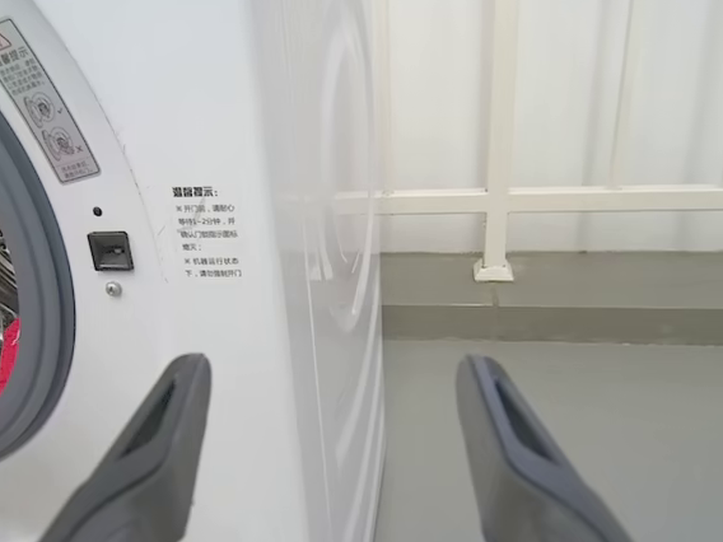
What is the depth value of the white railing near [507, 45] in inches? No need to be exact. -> 46 in
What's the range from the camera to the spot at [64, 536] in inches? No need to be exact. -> 3 in
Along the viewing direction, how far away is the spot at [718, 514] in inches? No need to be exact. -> 30 in
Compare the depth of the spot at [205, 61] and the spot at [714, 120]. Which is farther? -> The spot at [714, 120]
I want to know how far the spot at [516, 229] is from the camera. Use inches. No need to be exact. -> 54 in
